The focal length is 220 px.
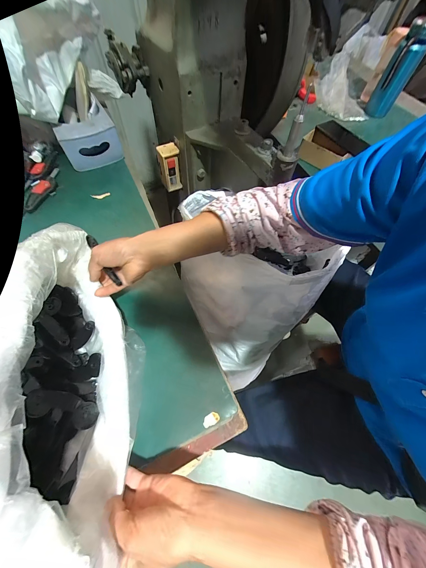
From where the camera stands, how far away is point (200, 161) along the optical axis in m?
0.536

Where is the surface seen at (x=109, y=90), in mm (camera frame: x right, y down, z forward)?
(-292, -545, 620)

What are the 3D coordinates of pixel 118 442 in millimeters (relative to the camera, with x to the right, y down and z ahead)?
(-125, 210, 292)

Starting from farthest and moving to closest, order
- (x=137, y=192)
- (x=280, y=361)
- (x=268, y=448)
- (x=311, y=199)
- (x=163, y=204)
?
(x=163, y=204) > (x=280, y=361) > (x=137, y=192) > (x=268, y=448) > (x=311, y=199)

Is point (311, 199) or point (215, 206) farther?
point (215, 206)

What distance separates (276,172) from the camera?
1.262 feet

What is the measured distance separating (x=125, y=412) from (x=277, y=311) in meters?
0.335

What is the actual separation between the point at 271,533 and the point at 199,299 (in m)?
0.417

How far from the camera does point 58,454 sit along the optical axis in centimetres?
29.0

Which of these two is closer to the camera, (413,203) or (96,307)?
(413,203)

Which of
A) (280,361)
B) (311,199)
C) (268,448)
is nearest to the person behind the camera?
(311,199)

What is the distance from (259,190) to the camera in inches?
12.59

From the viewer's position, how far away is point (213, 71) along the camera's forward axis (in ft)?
1.378

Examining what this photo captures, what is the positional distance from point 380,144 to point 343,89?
0.879 m

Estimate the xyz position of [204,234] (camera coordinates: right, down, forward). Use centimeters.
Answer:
(-1.2, -7.1, 32.1)

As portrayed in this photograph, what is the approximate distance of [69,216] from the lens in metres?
0.494

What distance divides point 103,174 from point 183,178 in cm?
20.2

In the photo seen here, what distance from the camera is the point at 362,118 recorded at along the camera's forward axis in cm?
77.6

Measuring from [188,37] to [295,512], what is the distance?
2.253 ft

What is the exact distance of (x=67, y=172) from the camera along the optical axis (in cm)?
53.8

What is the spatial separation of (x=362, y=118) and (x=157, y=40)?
0.754 m

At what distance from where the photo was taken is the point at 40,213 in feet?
1.590
